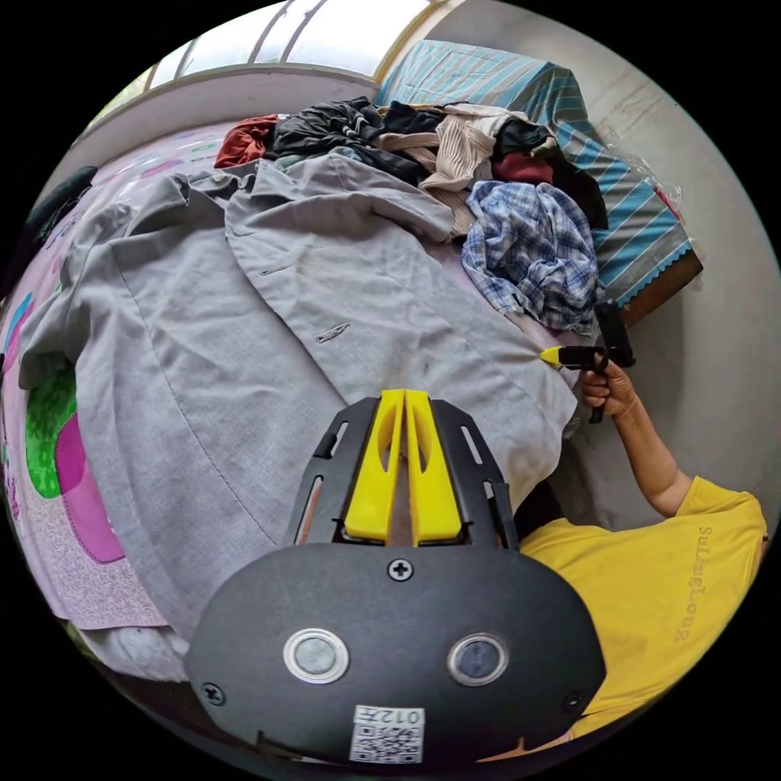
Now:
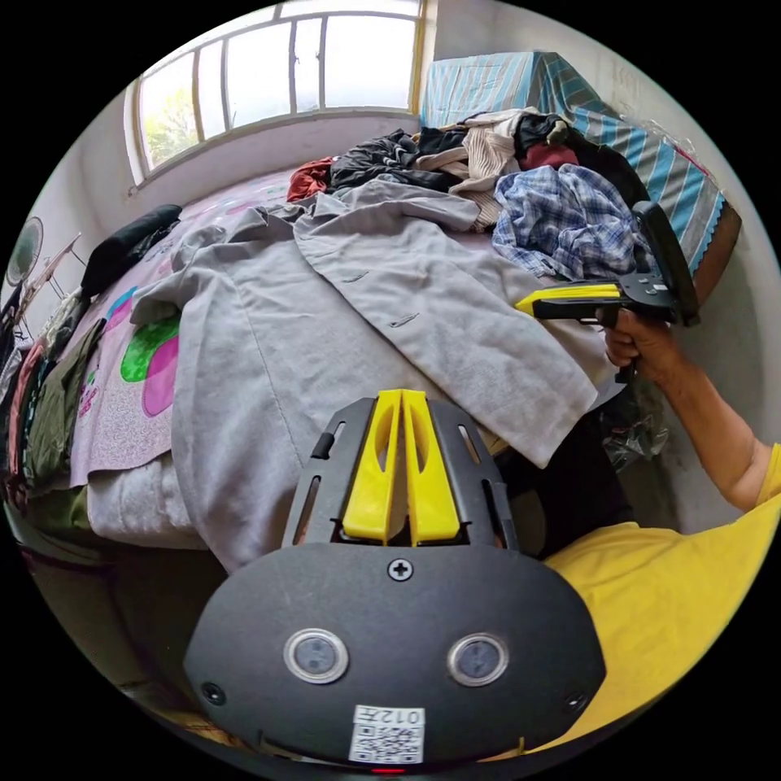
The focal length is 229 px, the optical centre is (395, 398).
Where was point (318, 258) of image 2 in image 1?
[266, 276]
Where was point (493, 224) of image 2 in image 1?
[462, 237]
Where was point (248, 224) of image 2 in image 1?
[161, 203]
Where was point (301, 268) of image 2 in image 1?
[234, 285]
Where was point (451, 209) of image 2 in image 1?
[426, 212]
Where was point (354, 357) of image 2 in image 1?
hidden
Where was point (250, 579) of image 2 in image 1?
on the gripper
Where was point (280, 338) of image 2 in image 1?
[245, 447]
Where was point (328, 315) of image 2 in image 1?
[305, 397]
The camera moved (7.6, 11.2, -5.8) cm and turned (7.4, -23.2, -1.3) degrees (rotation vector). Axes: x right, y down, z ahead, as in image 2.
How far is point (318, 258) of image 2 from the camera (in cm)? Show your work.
In image 1: (266, 276)
Lens distortion: too large to triangulate
Depth ≈ 30.4 cm
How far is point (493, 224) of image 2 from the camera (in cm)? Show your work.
In image 1: (462, 237)
Lens distortion: too large to triangulate
Depth ≈ 40.8 cm
